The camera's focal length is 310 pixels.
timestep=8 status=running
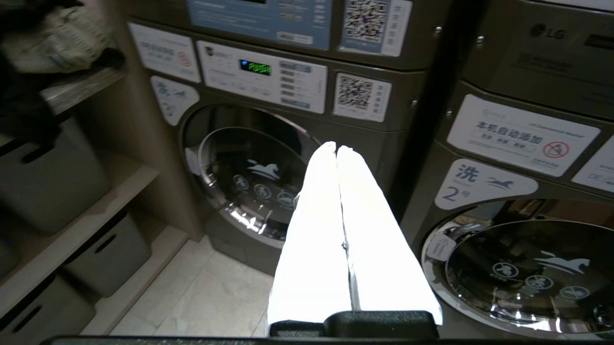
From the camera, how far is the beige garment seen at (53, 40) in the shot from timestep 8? 66.7 cm
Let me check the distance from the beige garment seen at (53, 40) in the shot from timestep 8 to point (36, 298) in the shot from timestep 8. 76.1 cm
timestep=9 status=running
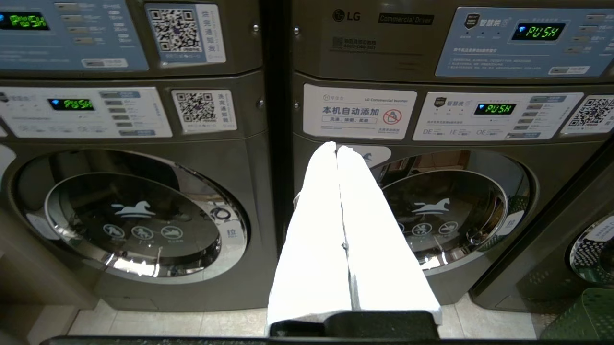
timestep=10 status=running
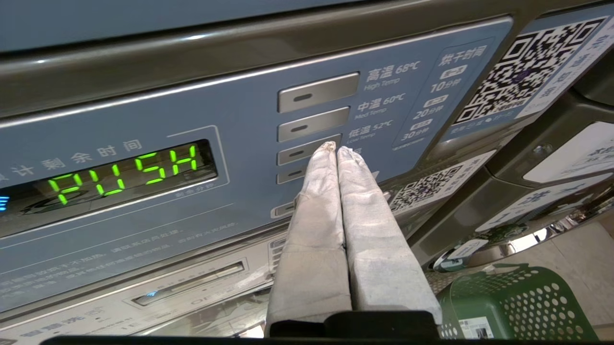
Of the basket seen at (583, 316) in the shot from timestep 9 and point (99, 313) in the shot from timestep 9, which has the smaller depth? The basket seen at (583, 316) in the shot from timestep 9
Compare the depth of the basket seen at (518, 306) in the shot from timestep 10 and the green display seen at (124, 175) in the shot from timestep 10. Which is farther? The basket
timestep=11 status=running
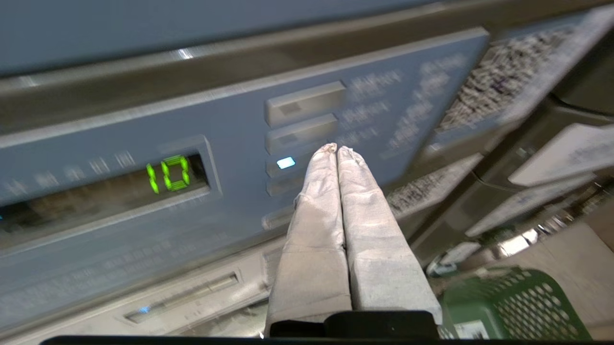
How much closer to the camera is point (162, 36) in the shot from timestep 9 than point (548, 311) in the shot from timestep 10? 40.2 cm
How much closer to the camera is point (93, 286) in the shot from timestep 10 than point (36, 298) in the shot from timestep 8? 78.8 cm
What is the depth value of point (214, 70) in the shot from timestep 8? 65.6 cm
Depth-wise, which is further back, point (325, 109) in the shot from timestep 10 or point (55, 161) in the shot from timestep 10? Point (325, 109) in the shot from timestep 10
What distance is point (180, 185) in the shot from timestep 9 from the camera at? 70.1 cm
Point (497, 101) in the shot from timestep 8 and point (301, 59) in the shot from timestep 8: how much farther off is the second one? 7.6 cm
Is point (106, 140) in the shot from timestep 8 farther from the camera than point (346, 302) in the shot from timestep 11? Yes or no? Yes
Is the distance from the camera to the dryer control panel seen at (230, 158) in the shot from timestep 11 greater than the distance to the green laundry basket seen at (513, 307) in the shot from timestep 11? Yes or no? No
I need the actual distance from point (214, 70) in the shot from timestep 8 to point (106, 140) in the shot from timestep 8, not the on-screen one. 68.1 cm
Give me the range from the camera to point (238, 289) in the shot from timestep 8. 130.2 cm
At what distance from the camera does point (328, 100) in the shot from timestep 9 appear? 54.5 cm
